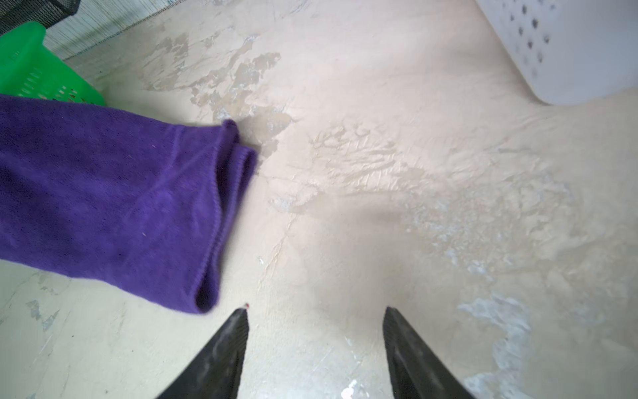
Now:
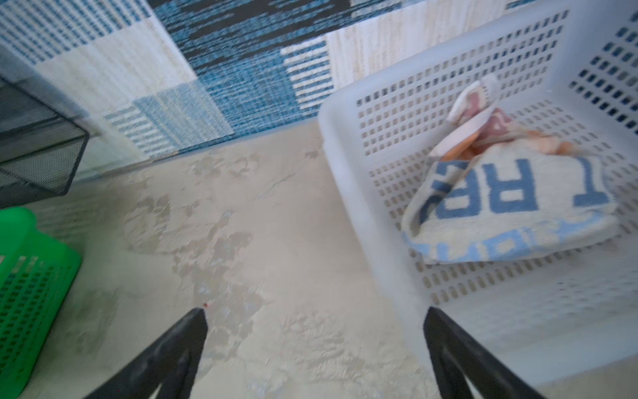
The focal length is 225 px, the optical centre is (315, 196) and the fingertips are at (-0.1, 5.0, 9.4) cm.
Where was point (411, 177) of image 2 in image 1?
out of view
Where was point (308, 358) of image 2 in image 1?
[345, 172]
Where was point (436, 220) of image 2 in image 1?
out of view
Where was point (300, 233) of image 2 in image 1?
[341, 42]
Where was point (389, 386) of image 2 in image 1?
[460, 196]
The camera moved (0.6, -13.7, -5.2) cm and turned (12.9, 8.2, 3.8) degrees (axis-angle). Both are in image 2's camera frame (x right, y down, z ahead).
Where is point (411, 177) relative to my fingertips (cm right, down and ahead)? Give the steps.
In image 1: out of view, so can't triangulate
Estimated depth ≈ 29.4 cm
Right of the camera = (x - centre x) · depth / focal length = (411 - 315) · 29.4 / 225 = 12.5 cm
Down from the camera = (y - centre y) · depth / focal length = (177 - 196) · 29.4 / 225 = -2.5 cm
Offset = (right, down, depth) - fingertips = (12.5, -2.5, 29.4) - (-0.1, 5.0, 9.4) = (12.6, -7.5, 20.0) cm
Between the fingers? no
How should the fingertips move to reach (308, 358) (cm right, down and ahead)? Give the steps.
In image 1: (345, 172)
Lens distortion: small, but non-square pixels can throw off triangulation
Estimated depth ≈ 23.6 cm
Right of the camera ≈ -0.7 cm
Down from the camera ≈ 16.0 cm
Offset = (right, down, depth) - fingertips = (-0.7, 16.0, 23.6) - (-0.1, 5.0, 9.4) = (-0.6, 11.0, 14.2) cm
Between the fingers? no
